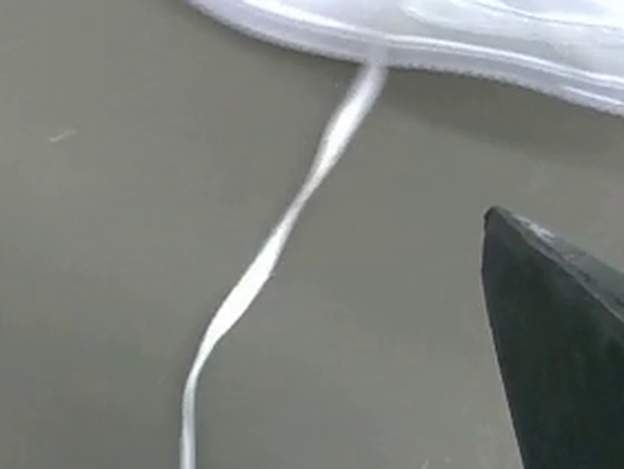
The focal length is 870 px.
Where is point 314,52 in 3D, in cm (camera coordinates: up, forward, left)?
(7.7, 36.4, -0.1)

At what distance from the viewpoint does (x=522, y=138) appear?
1.161 ft

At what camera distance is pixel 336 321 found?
0.353m

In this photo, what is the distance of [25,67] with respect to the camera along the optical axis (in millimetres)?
378

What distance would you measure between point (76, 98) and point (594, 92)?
0.704ft

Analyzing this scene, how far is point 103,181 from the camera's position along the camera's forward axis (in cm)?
36.8

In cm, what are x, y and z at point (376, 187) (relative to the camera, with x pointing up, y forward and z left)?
(2.0, 35.7, -2.6)

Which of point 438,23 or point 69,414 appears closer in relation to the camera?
point 438,23

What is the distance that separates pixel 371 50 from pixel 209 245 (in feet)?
0.340

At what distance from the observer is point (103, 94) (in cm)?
37.3

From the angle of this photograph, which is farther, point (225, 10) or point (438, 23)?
point (225, 10)

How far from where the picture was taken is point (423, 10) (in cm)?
30.6

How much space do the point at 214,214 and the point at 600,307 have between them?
267mm

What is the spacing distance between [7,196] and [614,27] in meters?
0.252

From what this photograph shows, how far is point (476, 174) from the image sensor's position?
354 mm

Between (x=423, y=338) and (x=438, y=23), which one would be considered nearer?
(x=438, y=23)

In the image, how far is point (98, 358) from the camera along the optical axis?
360 millimetres

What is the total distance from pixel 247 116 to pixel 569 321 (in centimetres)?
26.5

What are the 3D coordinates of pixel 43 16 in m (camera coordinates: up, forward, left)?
(0.099, 0.380, 0.123)

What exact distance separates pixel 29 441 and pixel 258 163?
0.148 m

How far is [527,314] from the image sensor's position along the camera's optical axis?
0.132 m
